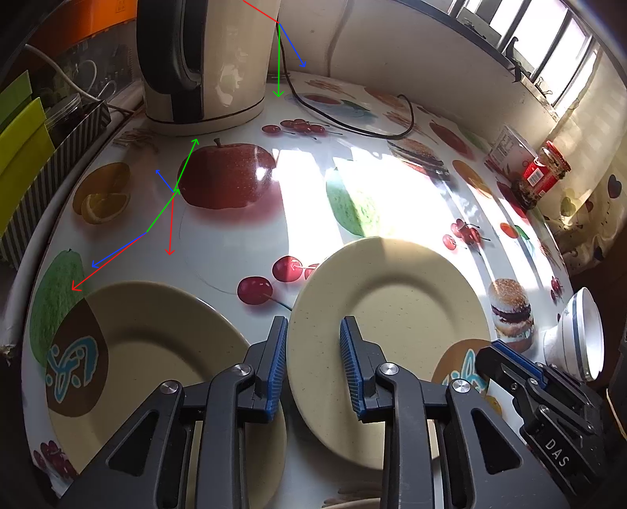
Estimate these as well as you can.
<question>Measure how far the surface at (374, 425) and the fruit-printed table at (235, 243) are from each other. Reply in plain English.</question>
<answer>The distance is about 5.3 inches.</answer>
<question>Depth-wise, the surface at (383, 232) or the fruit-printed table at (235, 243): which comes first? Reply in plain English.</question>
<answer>Pretty sure it's the fruit-printed table at (235, 243).</answer>
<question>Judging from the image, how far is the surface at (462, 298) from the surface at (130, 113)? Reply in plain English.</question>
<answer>Somewhere around 17.7 inches.</answer>
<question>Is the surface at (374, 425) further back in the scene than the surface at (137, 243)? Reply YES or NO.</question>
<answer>NO.</answer>
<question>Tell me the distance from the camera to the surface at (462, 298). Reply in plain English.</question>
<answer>Depth: 5.9 inches.</answer>
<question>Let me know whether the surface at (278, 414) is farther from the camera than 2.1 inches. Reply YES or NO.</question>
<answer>YES.</answer>
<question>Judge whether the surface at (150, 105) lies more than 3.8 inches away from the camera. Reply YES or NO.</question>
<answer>YES.</answer>
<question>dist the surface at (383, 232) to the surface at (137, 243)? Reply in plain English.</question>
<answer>roughly 7.1 inches</answer>
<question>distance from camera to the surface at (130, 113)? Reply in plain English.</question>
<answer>It's about 8.8 inches away.</answer>
